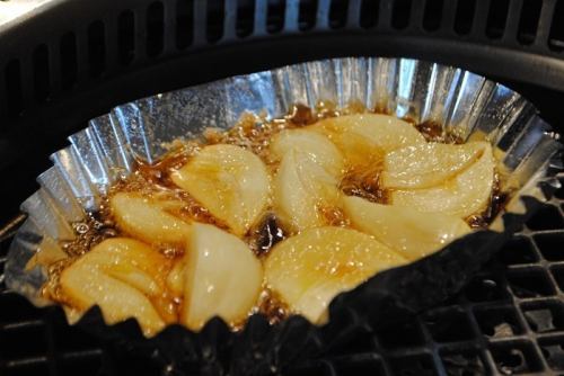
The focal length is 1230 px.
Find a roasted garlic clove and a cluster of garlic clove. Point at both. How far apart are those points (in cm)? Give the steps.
Roasted garlic clove: at (324, 267), depth ~ 23.1 cm
Cluster of garlic clove: at (301, 215), depth ~ 24.8 cm
Gap in the image plane ~ 1.0 cm
Depth gap = 24.8 - 23.1 = 1.7 cm
Straight-line distance = sqrt(gap in the image plane**2 + depth gap**2) = sqrt(1.0**2 + 1.7**2) = 2.0 cm
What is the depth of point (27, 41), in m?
0.26
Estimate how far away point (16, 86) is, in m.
0.27
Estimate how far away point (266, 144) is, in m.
0.27
